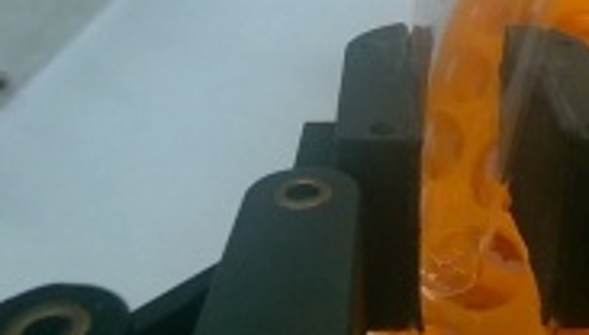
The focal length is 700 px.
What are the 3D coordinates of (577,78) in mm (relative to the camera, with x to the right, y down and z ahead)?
(35, -11, 83)

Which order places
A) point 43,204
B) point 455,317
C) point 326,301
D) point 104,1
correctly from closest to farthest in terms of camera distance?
point 326,301 → point 455,317 → point 43,204 → point 104,1

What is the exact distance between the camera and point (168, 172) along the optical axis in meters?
0.22

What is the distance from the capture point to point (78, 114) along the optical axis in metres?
0.24

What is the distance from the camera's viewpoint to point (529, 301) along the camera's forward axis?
129 mm

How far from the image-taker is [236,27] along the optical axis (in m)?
0.25

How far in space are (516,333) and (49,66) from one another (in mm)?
190

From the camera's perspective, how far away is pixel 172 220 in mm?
212

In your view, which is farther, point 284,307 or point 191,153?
point 191,153

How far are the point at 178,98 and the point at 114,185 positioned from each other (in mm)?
35

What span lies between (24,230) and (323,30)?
11.1cm

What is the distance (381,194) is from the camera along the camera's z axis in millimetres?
79

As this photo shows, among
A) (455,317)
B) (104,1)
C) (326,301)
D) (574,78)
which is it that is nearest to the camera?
(326,301)

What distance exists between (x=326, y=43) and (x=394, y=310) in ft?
0.55

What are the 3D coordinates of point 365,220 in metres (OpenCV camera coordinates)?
(0.008, 0.006, 0.081)

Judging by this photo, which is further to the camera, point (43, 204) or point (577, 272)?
point (43, 204)

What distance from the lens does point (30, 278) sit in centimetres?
21.0

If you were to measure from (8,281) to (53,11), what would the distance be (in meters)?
0.09

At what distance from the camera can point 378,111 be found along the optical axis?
82 millimetres

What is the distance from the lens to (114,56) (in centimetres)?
25.3

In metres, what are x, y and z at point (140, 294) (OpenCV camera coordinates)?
(-0.040, 0.033, 0.201)
